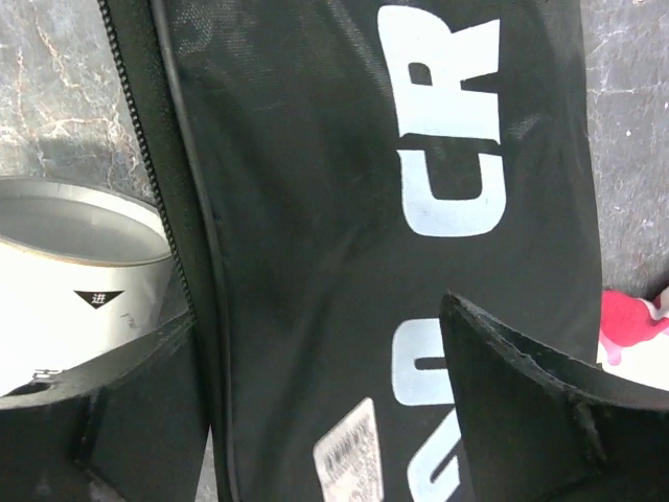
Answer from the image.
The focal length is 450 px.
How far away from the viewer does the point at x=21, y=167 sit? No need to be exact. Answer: 17cm
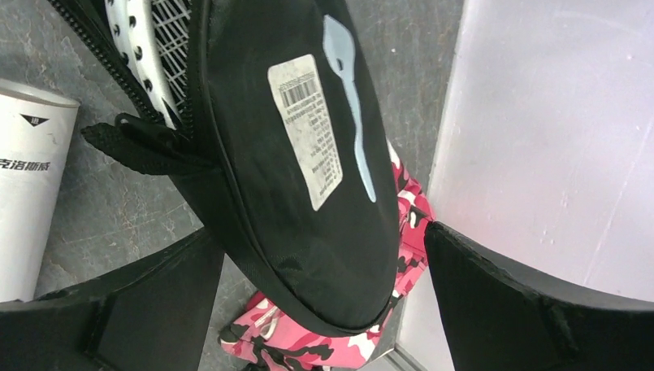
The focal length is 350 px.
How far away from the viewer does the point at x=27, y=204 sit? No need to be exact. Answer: 22cm
